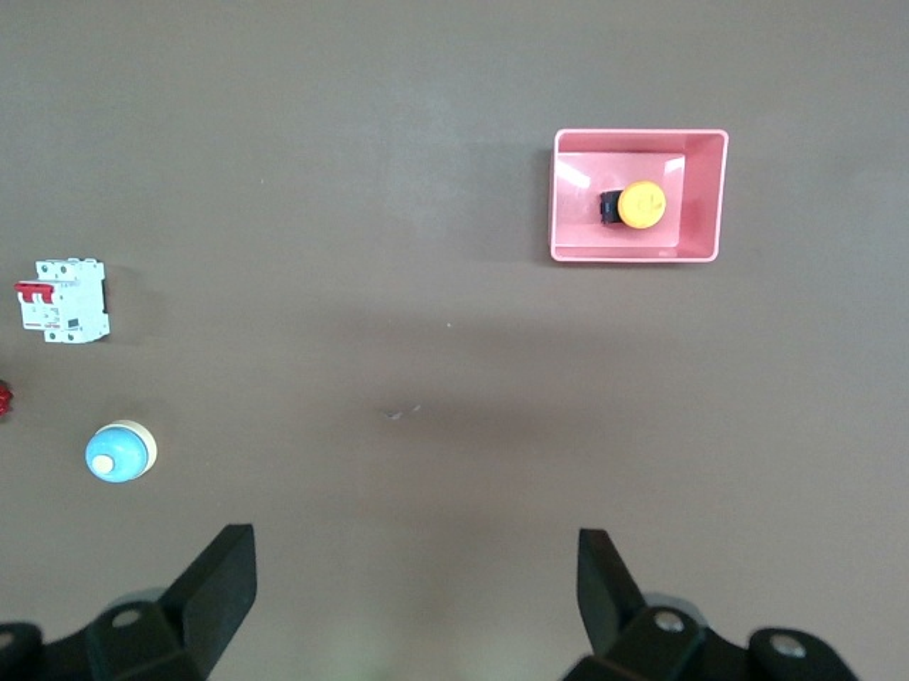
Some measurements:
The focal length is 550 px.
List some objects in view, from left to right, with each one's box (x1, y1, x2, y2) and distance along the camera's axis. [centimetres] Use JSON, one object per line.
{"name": "white circuit breaker", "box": [14, 258, 109, 343], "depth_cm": 49.9}
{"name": "red object", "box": [14, 281, 54, 304], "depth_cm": 48.6}
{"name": "blue and white bottle", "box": [85, 420, 158, 484], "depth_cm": 54.6}
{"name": "pink plastic tray", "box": [550, 129, 729, 262], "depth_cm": 51.3}
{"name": "yellow and black button", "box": [601, 180, 666, 228], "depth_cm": 45.8}

